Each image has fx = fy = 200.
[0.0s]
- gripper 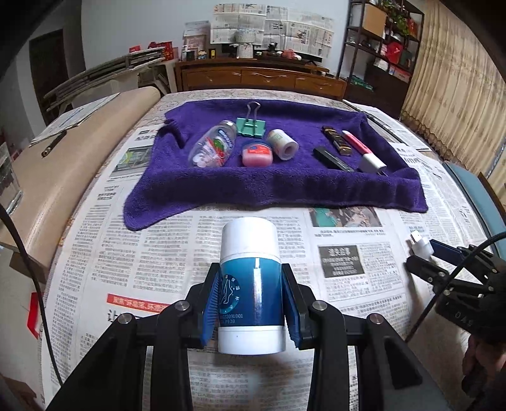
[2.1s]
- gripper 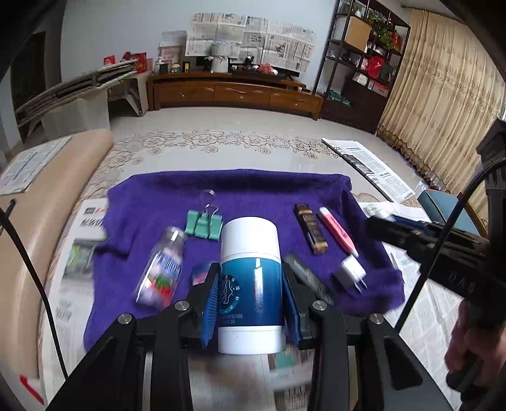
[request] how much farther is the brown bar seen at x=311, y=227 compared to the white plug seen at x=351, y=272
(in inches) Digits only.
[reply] 2.2
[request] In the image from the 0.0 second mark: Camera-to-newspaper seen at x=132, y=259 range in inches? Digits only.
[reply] 5.7
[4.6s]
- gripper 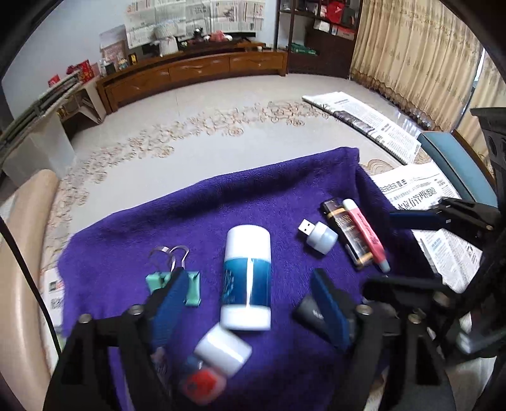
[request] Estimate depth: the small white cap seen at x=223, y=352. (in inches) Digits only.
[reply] 4.2
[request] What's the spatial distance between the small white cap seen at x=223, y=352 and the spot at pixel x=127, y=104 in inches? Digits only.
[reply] 79.1
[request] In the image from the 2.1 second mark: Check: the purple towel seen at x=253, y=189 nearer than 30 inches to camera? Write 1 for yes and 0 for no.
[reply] 1
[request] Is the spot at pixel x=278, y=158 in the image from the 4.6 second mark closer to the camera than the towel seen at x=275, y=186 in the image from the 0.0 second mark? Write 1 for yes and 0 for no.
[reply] 0
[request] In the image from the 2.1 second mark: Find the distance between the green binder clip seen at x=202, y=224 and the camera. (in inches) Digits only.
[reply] 8.7
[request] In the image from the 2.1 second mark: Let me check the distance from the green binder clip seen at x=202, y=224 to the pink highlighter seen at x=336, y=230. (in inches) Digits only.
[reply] 7.0
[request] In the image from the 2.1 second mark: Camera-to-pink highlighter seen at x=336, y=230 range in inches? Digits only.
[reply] 9.9
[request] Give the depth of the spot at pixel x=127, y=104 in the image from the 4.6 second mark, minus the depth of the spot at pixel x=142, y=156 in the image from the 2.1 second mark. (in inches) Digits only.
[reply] 38.4
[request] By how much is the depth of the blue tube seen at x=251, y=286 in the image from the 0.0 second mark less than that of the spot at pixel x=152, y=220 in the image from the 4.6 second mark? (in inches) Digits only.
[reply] 3.0
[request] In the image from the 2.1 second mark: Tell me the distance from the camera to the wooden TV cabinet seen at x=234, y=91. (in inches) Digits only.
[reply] 62.9
